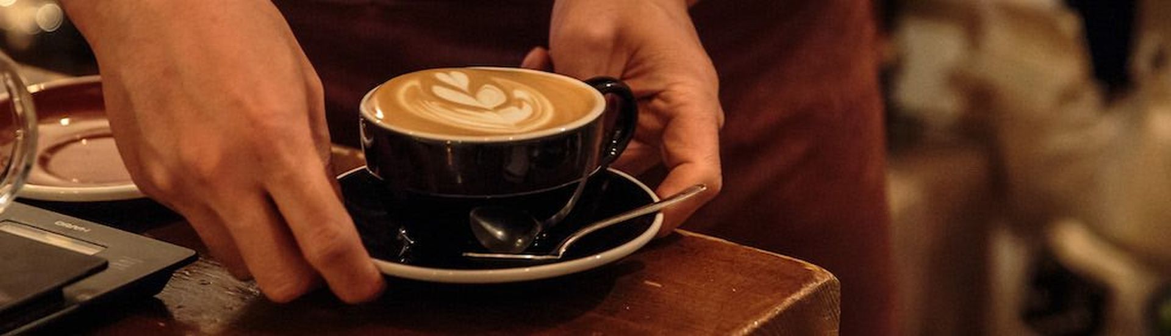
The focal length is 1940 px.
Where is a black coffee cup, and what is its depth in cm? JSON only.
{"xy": [497, 160], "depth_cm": 75.7}
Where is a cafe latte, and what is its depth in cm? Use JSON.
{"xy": [482, 103], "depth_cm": 80.7}
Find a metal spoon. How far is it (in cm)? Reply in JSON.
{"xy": [593, 226], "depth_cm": 76.7}
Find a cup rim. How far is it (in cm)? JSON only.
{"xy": [534, 135], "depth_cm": 75.7}
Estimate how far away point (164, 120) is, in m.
0.73
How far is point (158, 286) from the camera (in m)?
0.76
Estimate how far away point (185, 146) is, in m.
0.72
